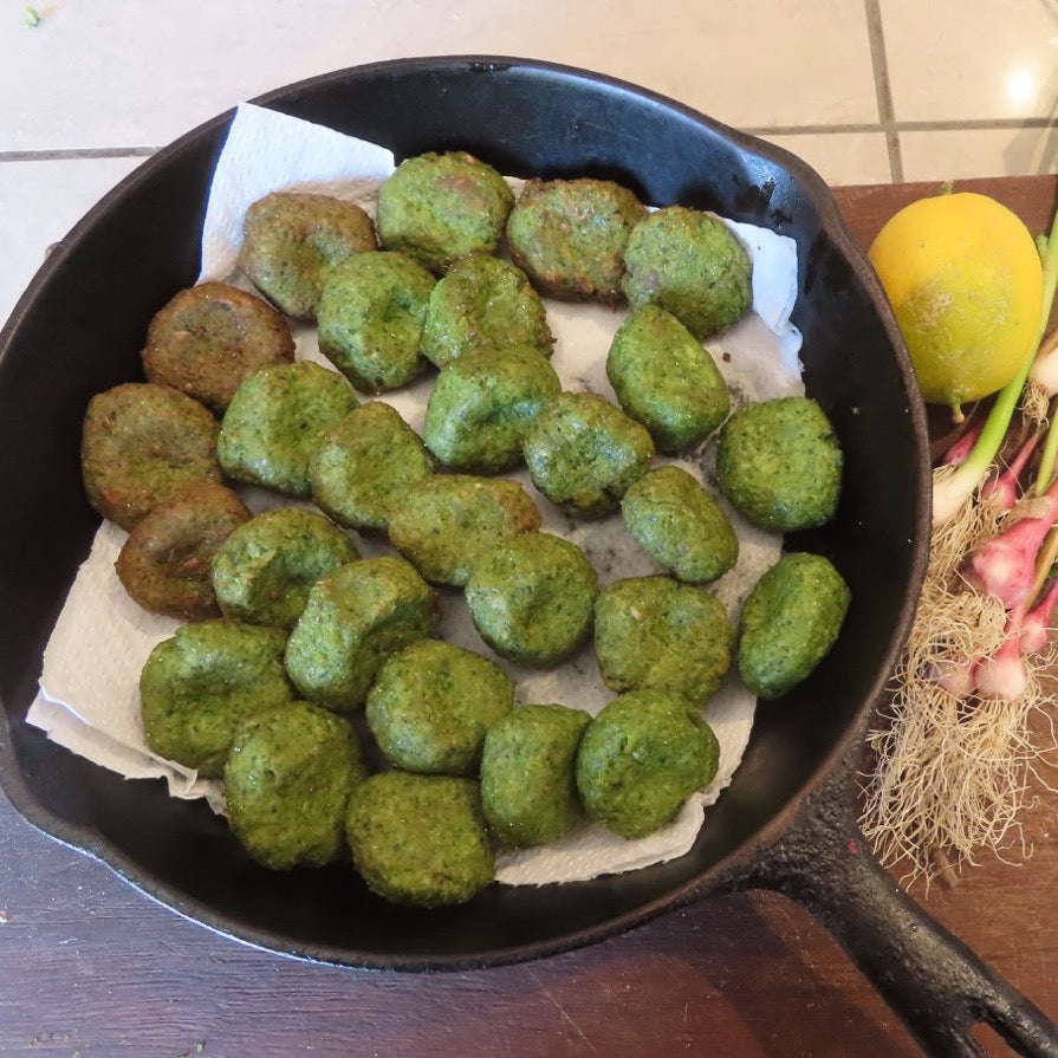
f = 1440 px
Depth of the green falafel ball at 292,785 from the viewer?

Approximately 17.1 inches.

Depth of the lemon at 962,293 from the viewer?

Approximately 18.4 inches.

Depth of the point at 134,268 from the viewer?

Approximately 19.4 inches.

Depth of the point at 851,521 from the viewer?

Approximately 18.3 inches.

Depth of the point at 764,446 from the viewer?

Approximately 18.5 inches.

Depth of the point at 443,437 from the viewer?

Approximately 18.8 inches.

